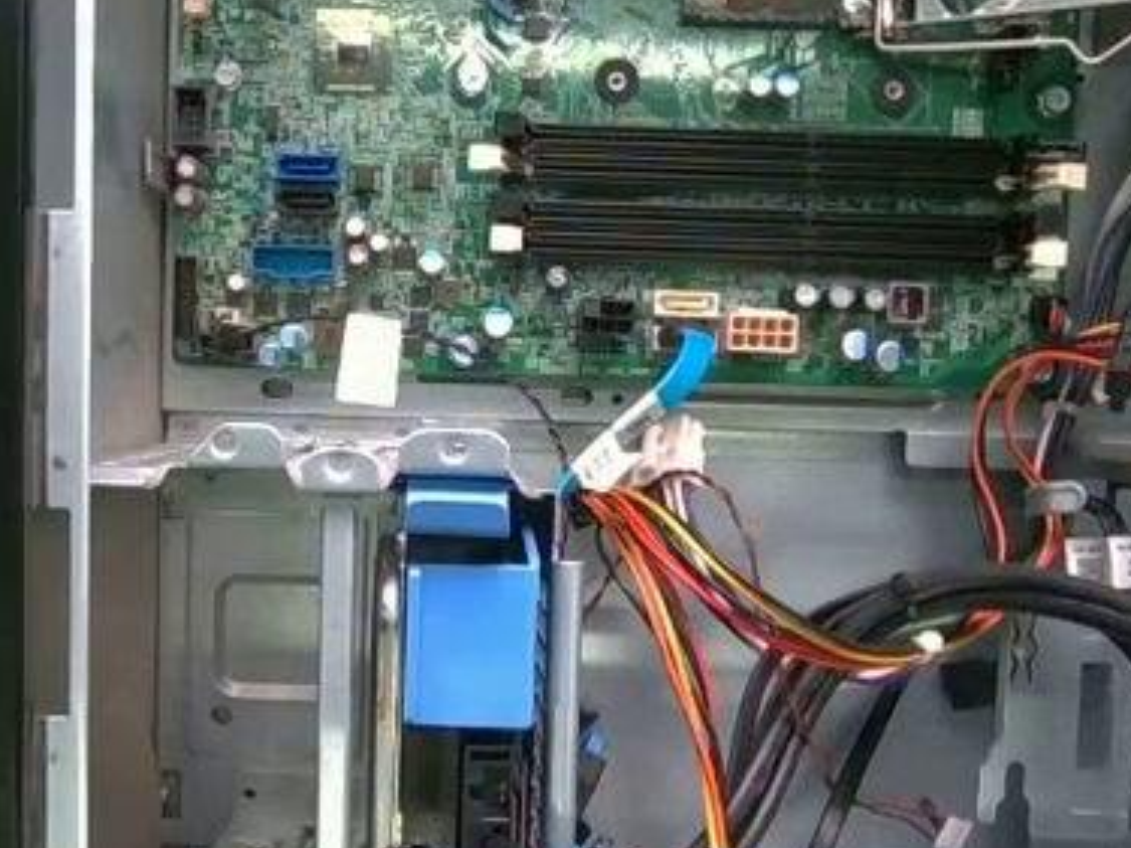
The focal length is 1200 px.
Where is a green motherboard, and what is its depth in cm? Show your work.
Pixel: (535, 92)
Edges: (175, 43), (1073, 63)
Apparent size = sqrt((1073 - 175)^2 + (63 - 43)^2) = 898 px
Actual size: about 24.4 cm
Depth = focal length * actual size / apparent size = 1200 * 24.4 / 898 = 32.6 cm
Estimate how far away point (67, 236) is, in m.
0.177
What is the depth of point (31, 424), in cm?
17.5
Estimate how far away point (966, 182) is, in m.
0.320
